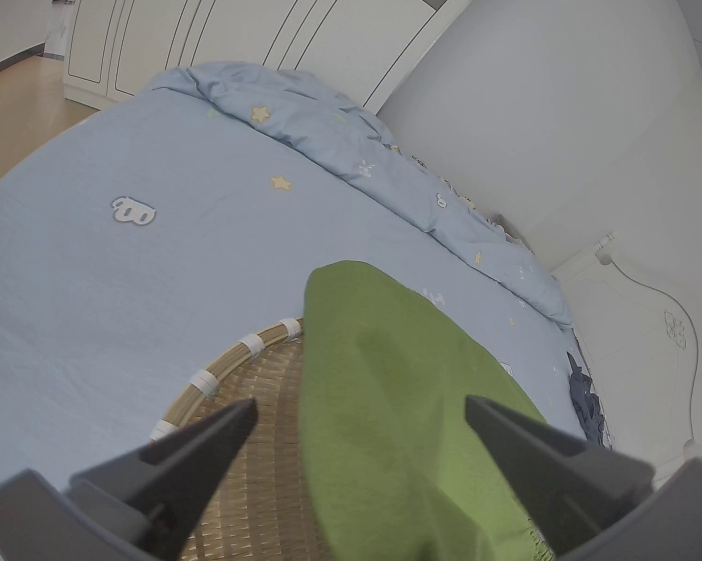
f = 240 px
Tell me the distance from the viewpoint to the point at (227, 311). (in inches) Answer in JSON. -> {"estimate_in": 7.8}
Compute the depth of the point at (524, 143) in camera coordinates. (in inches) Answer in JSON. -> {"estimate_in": 47.3}
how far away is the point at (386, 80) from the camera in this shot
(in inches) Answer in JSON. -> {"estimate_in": 27.2}
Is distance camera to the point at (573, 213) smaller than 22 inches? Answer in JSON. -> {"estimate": false}
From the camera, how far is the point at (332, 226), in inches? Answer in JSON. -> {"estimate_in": 13.6}
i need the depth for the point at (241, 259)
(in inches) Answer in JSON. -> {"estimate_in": 9.2}
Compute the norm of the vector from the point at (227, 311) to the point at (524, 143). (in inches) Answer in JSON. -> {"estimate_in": 71.9}
